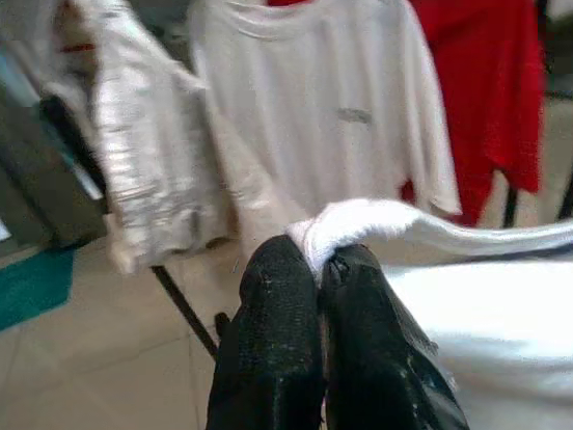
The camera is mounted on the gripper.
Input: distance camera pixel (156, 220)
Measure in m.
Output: 0.517m.
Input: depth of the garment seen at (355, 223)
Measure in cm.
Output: 8.7cm.
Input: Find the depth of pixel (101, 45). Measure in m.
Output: 0.453m.
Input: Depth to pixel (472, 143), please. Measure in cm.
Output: 58.2cm.
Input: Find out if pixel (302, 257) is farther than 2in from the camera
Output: Yep.
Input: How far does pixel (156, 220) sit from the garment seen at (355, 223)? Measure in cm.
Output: 46.4cm.
